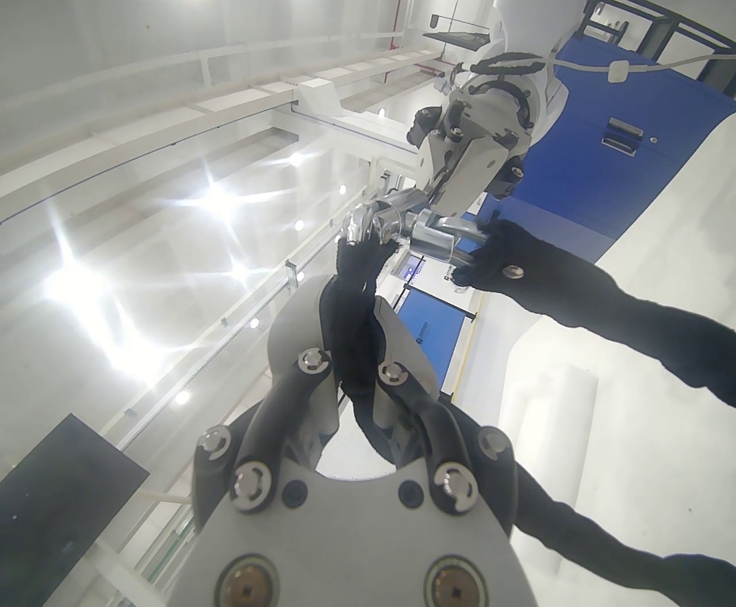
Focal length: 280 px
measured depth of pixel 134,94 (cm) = 305.9
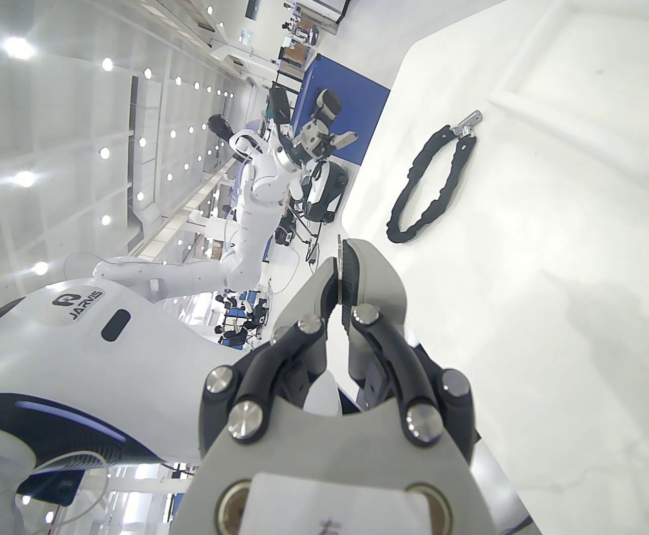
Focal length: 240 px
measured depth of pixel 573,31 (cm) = 27.2
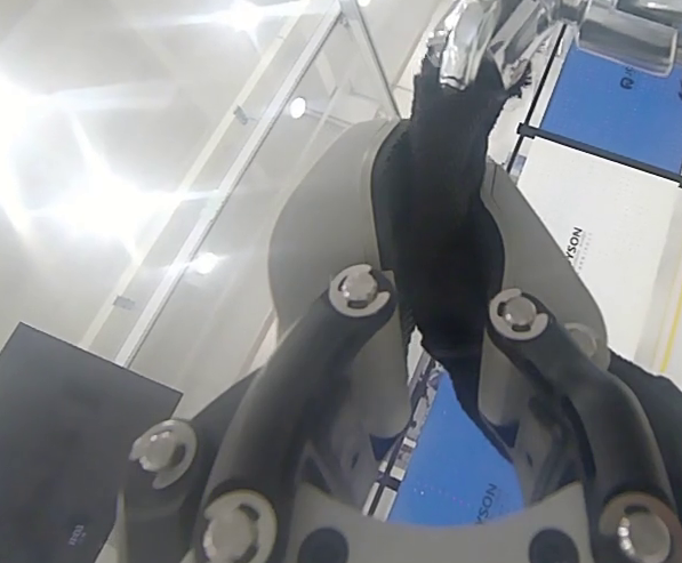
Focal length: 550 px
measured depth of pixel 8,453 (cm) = 337.7
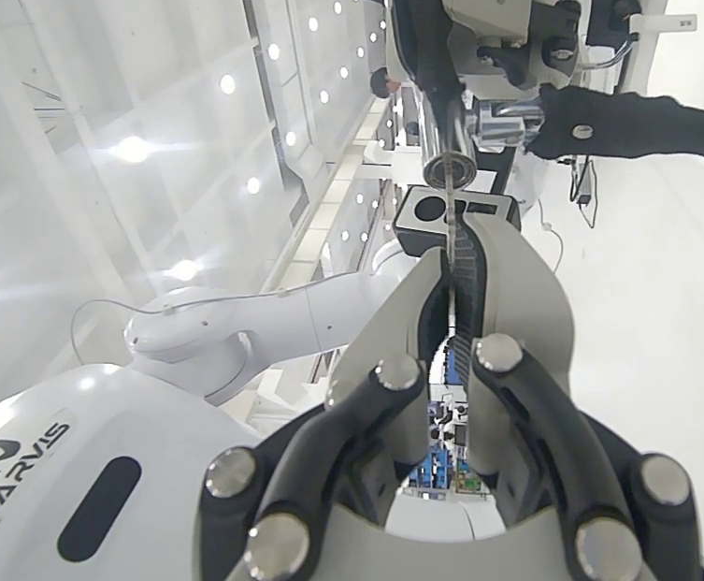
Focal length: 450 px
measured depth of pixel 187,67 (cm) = 437.3
